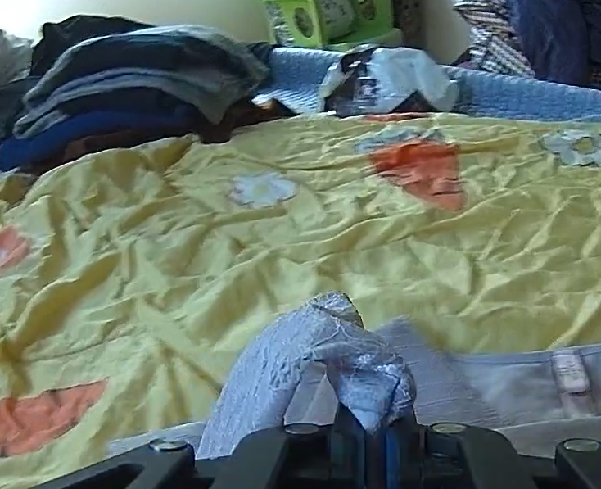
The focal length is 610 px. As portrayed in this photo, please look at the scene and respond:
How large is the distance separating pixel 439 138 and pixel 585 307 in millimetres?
320

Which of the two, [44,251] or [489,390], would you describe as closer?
[489,390]

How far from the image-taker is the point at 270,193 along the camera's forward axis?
536mm

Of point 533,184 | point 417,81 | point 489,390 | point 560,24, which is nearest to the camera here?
point 489,390

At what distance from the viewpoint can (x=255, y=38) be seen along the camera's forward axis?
2.38 metres

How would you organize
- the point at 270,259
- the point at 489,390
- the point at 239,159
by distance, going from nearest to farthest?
1. the point at 489,390
2. the point at 270,259
3. the point at 239,159

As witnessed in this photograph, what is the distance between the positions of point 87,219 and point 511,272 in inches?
13.70

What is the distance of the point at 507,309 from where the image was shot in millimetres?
341

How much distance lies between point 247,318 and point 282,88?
2.662 ft

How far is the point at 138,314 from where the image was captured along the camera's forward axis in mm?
387

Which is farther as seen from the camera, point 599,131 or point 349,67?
point 349,67

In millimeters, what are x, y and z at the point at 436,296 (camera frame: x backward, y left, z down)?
(-356, -80, 31)

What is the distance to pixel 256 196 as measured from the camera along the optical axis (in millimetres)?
535

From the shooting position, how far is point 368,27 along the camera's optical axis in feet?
7.42

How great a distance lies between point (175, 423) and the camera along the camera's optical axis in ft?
0.97

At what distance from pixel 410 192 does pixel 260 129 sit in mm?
255

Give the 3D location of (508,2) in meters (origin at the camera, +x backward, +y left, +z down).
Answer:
(-1.448, -0.528, -0.639)

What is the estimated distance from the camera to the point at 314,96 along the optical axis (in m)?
0.99

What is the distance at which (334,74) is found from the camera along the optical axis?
83.2cm

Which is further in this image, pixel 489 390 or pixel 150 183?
pixel 150 183

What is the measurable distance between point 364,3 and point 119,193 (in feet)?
6.49

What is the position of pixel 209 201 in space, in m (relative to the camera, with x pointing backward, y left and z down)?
(-0.536, 0.081, -0.037)

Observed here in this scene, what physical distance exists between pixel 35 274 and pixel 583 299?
1.252 ft
